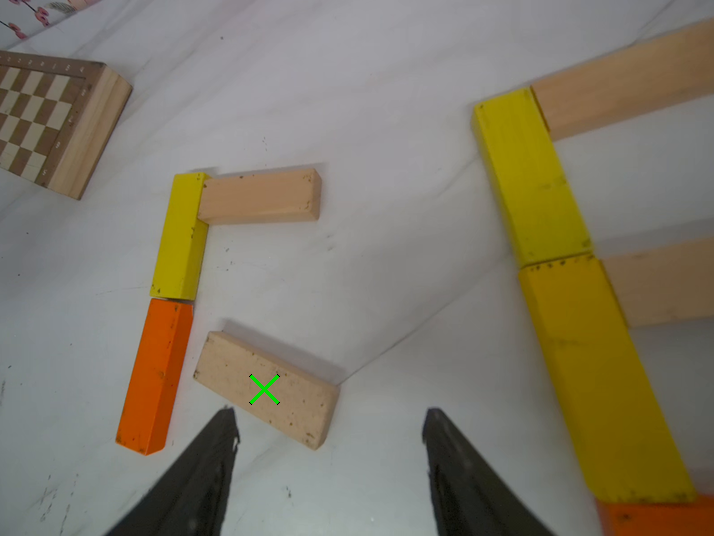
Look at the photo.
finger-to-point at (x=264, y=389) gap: 3.4 inches.
